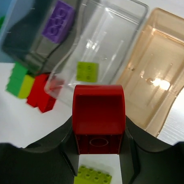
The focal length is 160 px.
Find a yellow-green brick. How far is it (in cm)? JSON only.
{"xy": [87, 72], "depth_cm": 25.6}
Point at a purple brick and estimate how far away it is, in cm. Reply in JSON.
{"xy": [57, 23], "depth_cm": 26.1}
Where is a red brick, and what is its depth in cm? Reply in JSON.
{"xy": [98, 109], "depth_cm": 10.4}
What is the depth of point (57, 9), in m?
0.26
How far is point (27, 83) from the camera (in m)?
0.28
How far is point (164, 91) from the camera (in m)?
0.25
